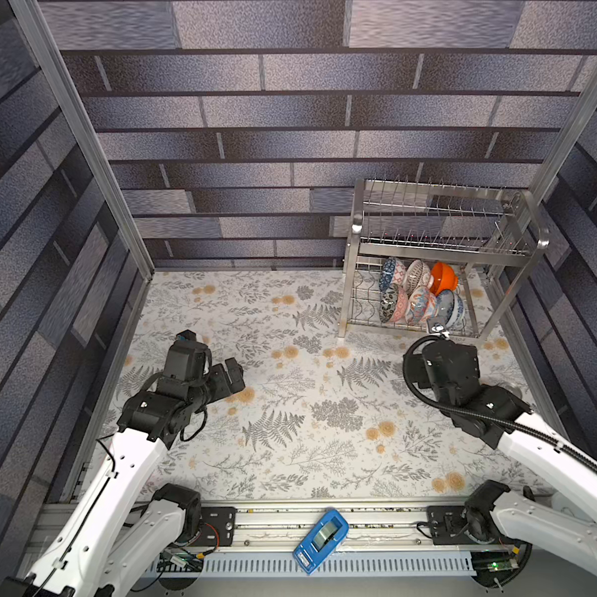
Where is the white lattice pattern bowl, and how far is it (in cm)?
(413, 273), 115.8 cm
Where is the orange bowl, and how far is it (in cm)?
(444, 277), 106.2 cm
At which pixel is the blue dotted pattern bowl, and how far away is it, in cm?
(389, 267), 116.1 cm
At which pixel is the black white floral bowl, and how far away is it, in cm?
(387, 298), 109.4 cm
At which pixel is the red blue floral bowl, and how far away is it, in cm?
(421, 308), 107.9 cm
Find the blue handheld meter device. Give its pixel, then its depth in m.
(329, 531), 0.702 m
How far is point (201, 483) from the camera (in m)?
0.815
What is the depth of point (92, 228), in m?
0.958
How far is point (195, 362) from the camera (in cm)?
58.8
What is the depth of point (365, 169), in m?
1.005
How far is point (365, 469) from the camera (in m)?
0.835
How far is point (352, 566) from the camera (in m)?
0.718
